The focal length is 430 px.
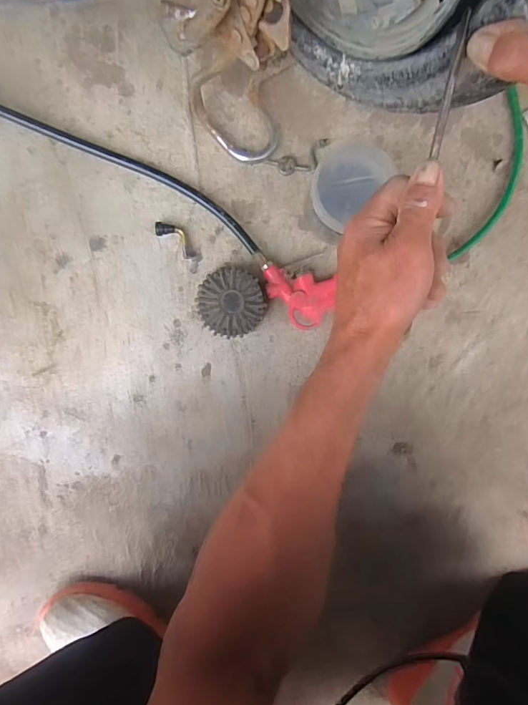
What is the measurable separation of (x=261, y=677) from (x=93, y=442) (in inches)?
11.87

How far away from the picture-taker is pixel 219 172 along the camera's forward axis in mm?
462

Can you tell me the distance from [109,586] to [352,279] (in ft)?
1.479

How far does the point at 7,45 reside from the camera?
0.447m

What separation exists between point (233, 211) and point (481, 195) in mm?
279

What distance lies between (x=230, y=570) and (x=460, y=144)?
1.606 ft

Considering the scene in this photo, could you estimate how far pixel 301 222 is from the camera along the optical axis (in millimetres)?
470

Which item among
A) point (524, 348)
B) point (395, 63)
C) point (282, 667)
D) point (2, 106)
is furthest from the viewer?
point (524, 348)

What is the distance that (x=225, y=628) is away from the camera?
0.247 meters

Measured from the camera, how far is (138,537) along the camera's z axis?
49.1 centimetres

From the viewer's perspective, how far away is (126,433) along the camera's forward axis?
471 millimetres

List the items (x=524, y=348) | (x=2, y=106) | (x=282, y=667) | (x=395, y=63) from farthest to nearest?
(x=524, y=348), (x=2, y=106), (x=395, y=63), (x=282, y=667)

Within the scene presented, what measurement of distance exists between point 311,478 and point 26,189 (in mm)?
407

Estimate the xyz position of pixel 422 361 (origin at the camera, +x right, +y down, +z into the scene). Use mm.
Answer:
(183, 10, 487)

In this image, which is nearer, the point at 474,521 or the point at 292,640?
the point at 292,640

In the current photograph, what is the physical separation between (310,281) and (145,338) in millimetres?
186

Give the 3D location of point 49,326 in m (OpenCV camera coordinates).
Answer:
(-0.224, -0.027, 0.451)

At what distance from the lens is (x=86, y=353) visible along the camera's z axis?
1.496 feet

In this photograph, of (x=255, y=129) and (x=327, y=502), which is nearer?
(x=327, y=502)

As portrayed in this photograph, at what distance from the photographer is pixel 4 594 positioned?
0.490 metres

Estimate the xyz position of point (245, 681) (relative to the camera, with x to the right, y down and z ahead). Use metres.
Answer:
(-0.011, 0.193, 0.242)

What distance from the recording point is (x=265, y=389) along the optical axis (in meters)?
0.476

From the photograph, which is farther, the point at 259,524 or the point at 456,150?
the point at 456,150
